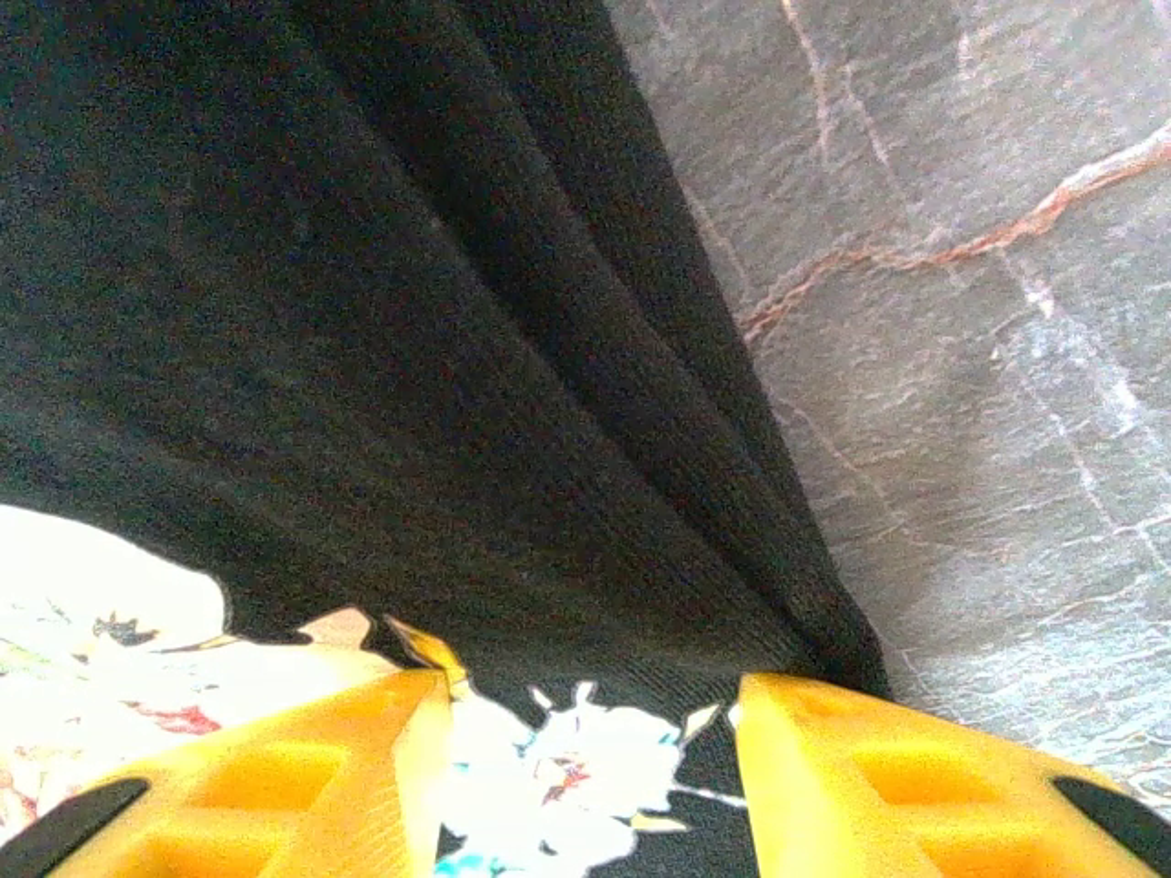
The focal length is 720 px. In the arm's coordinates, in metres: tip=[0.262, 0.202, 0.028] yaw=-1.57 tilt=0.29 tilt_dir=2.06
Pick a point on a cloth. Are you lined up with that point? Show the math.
Cloth: pixel (368, 330)
Where the gripper would land: (597, 695)
Gap right in the image ≈ -0.022 m
Gap up in the image ≈ 0.051 m
Image right, in the arm's axes = (cos(yaw), sin(yaw)) = (cos(-1.57), sin(-1.57)) = (0.001, -1.000)
Image up, in the arm's axes = (-sin(yaw), cos(yaw)) = (1.000, 0.001)
Move = gap right * image right + gap up * image up = -0.022 * (0.001, -1.000) + 0.051 * (1.000, 0.001) = (0.051, 0.022) m
New position = tip + move = (0.262, 0.202) + (0.051, 0.022) = (0.313, 0.224) m
Distance to move = sqrt(0.051^2 + 0.022^2) = 0.056 m
Lined up (within 0.02 m)? 0.056 >= 0.02, so no
